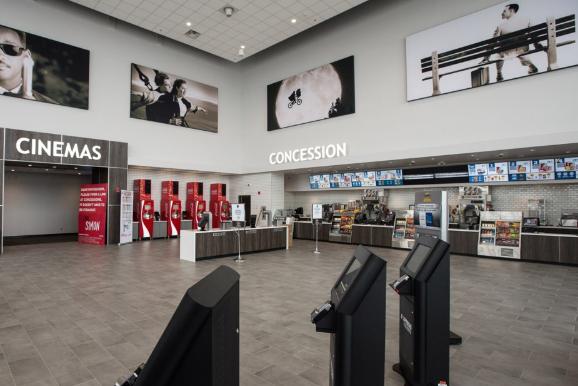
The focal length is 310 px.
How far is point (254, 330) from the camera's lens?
11.7 feet

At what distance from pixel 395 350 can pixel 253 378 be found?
146cm

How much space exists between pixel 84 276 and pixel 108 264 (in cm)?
122

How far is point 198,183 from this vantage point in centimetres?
1424

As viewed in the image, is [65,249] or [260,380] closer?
[260,380]

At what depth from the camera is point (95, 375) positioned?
2626 mm

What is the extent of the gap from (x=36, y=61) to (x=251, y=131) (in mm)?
8172

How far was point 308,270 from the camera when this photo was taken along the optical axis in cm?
686

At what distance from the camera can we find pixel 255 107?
1489 centimetres

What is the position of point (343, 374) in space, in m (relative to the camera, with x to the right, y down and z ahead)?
(0.24, 0.81, 1.39)

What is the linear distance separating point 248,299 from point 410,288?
296 centimetres

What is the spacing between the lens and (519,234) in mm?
8133

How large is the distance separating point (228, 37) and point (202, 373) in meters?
13.0

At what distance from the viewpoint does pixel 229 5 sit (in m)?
10.0

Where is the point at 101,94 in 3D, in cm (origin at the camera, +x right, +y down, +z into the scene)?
(-677, -354, 1125)

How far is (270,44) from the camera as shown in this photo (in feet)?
41.0

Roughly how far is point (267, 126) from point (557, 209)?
34.5 feet

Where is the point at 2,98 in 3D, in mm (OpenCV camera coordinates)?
(-8573, -2825, 9305)

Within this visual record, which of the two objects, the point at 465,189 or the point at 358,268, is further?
the point at 465,189

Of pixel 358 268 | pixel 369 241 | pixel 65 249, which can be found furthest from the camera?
pixel 369 241

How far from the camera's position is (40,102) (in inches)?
392

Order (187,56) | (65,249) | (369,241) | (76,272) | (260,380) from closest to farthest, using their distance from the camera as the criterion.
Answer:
(260,380) → (76,272) → (65,249) → (369,241) → (187,56)

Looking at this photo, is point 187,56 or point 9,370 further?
point 187,56
